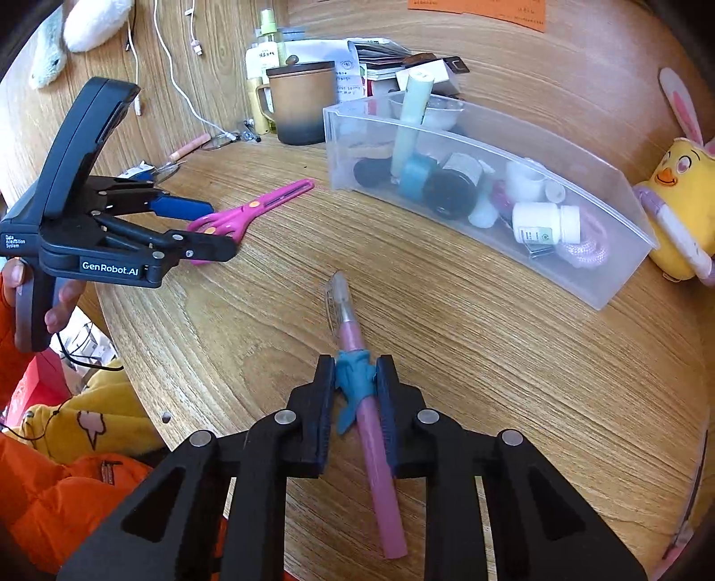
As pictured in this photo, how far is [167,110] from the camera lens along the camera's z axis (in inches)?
11.56

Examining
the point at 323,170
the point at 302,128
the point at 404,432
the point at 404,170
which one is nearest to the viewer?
the point at 404,432

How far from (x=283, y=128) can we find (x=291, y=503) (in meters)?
0.386

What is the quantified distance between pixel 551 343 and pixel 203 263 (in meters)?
0.243

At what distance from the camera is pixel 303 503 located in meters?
0.091

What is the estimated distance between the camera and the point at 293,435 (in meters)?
0.072

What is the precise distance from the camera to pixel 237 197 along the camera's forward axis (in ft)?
0.804

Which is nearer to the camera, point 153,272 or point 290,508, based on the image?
point 290,508

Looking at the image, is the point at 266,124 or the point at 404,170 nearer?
the point at 404,170

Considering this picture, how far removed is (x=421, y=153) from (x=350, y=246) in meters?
0.082

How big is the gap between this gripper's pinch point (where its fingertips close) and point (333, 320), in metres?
0.034

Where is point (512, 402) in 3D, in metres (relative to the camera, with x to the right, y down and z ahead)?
(0.081, 0.053, 0.114)

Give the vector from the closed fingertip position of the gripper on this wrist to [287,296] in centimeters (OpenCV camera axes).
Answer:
(-4.0, -3.6, 3.3)

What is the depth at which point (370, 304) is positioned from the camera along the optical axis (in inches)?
6.19

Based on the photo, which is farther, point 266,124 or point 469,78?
point 266,124

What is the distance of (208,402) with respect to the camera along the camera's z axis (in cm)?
12.0

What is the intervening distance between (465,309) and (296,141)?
30.7 cm

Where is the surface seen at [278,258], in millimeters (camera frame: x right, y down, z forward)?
(-51, -26, 185)

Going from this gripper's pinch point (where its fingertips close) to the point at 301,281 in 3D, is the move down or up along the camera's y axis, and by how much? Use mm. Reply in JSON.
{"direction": "up", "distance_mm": 46}

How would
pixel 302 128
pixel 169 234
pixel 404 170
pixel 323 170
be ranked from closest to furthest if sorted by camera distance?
pixel 169 234 → pixel 404 170 → pixel 323 170 → pixel 302 128

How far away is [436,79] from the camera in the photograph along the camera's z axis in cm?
26.5

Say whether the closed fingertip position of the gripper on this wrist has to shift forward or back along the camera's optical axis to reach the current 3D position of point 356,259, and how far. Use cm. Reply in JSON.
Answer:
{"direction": "forward", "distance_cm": 5.2}

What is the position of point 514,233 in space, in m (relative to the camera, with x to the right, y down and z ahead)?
(0.111, -0.043, 0.162)

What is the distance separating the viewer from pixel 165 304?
16.2 centimetres

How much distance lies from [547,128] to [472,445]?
0.424m

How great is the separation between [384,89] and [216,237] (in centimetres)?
32.0

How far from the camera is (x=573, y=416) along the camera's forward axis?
10.3cm
